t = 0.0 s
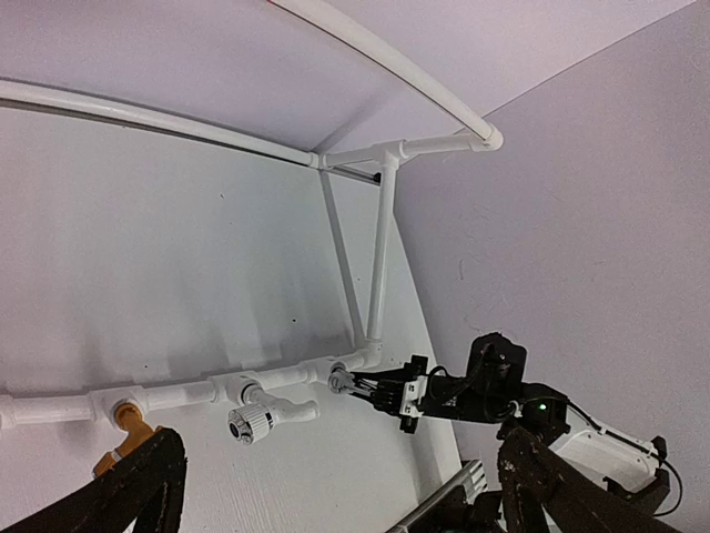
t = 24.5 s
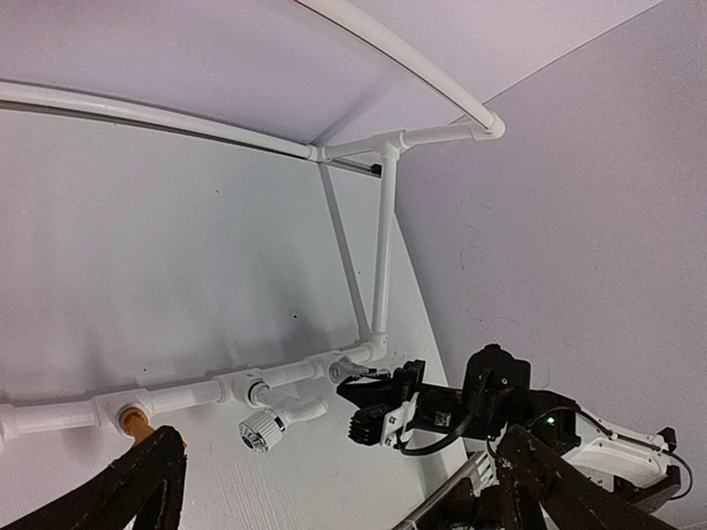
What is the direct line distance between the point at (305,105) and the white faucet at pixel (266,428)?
52.0 centimetres
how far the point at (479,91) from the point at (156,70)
62.1 centimetres
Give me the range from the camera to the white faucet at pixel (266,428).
32.6 centimetres
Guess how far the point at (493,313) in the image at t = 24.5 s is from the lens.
75.9 centimetres
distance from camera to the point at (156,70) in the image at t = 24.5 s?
43.0 centimetres
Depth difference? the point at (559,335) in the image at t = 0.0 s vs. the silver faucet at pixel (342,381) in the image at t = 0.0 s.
16.9 centimetres
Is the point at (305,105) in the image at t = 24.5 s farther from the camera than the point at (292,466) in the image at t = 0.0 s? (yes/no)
yes
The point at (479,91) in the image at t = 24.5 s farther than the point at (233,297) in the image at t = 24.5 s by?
21.4 centimetres
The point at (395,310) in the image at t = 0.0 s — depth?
77.8 centimetres
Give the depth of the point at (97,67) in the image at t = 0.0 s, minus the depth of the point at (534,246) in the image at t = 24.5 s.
-30.9 centimetres
